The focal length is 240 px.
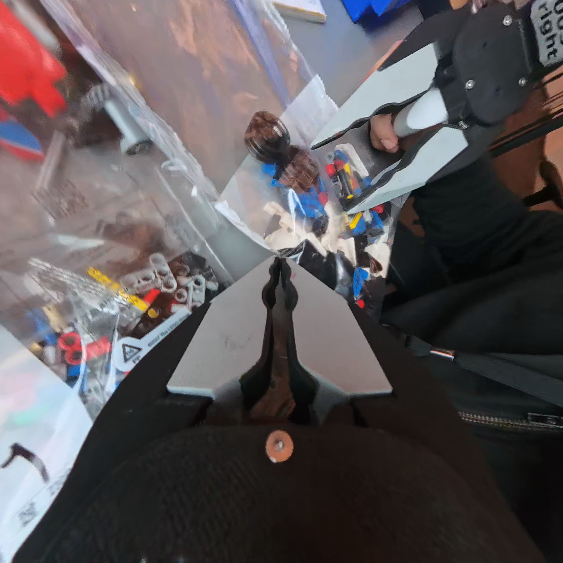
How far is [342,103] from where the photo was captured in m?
0.256

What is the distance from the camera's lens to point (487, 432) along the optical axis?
7.20 inches

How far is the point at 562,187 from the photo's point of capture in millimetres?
864

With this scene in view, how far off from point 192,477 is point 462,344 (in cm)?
26.3

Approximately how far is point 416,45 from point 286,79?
105 millimetres

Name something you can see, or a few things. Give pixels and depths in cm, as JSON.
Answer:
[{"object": "worktop", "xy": [322, 45], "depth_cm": 25.1}]

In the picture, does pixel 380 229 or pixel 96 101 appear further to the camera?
pixel 380 229

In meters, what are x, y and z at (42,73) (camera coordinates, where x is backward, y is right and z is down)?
(-0.091, -0.092, -0.080)

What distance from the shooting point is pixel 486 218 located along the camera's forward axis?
31.7 cm

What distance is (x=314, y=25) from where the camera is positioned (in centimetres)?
24.8

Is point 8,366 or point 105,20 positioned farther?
point 105,20

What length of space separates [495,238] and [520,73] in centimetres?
21.6

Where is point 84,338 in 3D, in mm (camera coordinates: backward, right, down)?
(-108, -90, 26)

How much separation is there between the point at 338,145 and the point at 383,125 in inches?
1.76

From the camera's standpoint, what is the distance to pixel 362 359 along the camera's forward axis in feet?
0.240

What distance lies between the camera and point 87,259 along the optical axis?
0.121 meters

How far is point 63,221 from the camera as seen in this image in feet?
0.388

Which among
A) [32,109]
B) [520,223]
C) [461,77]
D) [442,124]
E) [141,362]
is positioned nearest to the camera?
[141,362]
